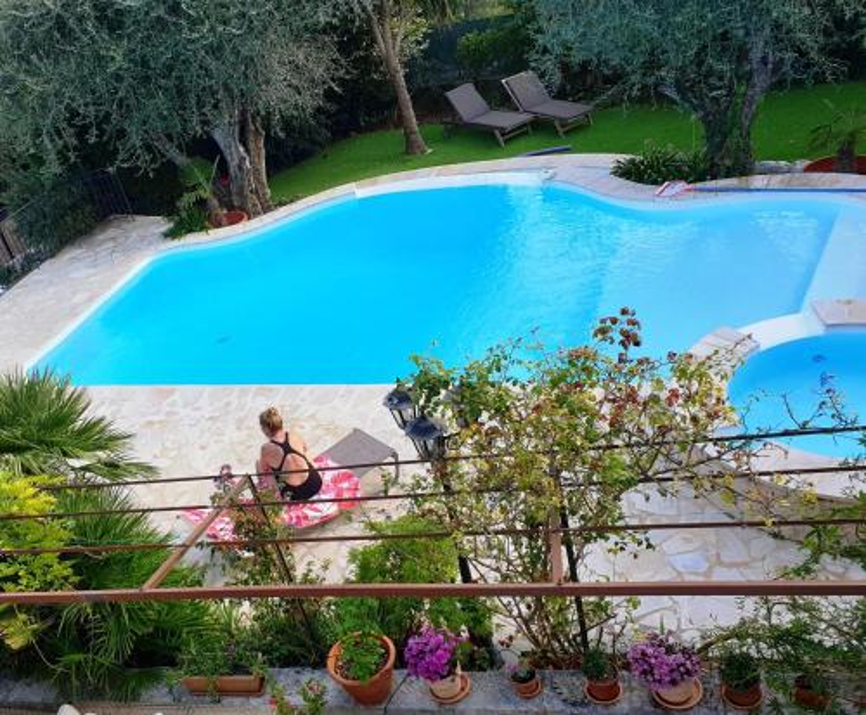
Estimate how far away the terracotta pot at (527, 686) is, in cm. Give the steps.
Endpoints: (514, 690), (542, 683)
Physical size ≈ 19.0 cm
Apparent size = √((542 − 514)² + (690 − 683)²) = 29 px
Focal length ≈ 790 px
Depth = focal length × physical size ÷ apparent size = 790 × 19.0 ÷ 29 = 517.6 cm
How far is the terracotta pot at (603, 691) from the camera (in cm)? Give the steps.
Endpoints: (585, 691), (621, 691)
Physical size ≈ 23.5 cm
Apparent size = 621 − 585 = 36 px
Depth = focal length × physical size ÷ apparent size = 790 × 23.5 ÷ 36 = 515.7 cm
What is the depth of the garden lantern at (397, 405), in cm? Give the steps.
Endpoints: (390, 390), (411, 420)
Physical size ≈ 25.1 cm
Apparent size = √((411 − 390)² + (420 − 390)²) = 37 px
Depth = focal length × physical size ÷ apparent size = 790 × 25.1 ÷ 37 = 535.9 cm
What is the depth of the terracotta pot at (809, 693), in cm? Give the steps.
Endpoints: (793, 694), (829, 694)
Physical size ≈ 21.4 cm
Apparent size = 829 − 793 = 36 px
Depth = focal length × physical size ÷ apparent size = 790 × 21.4 ÷ 36 = 469.6 cm
